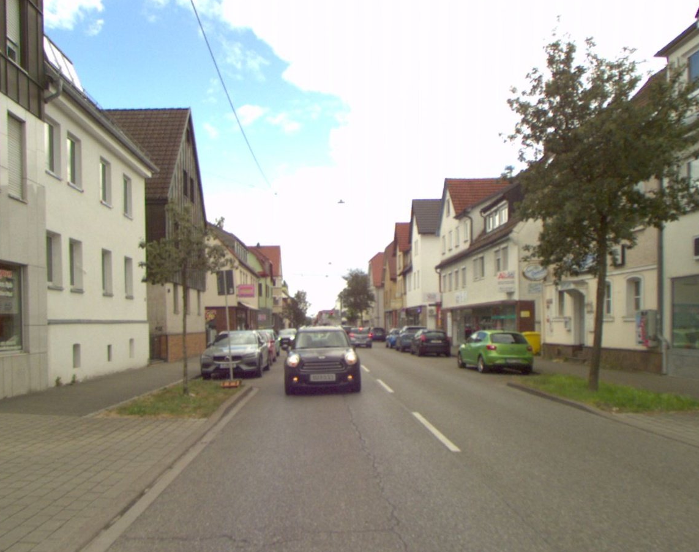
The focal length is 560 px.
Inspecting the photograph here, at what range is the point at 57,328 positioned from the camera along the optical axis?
13.0 meters

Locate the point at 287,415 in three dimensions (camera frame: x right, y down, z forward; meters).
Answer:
(-1.23, 2.68, 10.39)

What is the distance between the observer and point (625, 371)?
56.2 feet

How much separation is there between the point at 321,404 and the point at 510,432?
4.29 meters

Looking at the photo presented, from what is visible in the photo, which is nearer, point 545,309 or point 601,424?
point 601,424

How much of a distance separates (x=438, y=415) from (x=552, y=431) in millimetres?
2027

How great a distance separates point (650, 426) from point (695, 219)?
777 cm

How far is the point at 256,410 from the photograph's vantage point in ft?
36.0

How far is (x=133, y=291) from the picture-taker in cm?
1887

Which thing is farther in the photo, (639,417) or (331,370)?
(331,370)

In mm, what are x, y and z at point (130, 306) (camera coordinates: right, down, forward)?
(-7476, 1065, 18437)

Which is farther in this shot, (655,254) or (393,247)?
(393,247)

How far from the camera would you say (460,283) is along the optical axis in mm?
37789

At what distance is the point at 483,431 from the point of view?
866 centimetres

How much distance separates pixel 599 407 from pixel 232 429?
6830 mm

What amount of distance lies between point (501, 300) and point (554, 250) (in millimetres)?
16358

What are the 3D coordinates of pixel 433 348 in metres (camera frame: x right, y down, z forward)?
(4.12, 3.79, 28.40)

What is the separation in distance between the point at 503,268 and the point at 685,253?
14.1 m

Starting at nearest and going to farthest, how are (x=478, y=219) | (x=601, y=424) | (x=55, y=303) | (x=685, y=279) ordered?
1. (x=601, y=424)
2. (x=55, y=303)
3. (x=685, y=279)
4. (x=478, y=219)

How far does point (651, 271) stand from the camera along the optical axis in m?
16.4

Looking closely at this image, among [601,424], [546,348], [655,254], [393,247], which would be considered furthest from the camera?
[393,247]

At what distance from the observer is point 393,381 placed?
16.3m

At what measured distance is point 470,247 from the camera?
35.7m
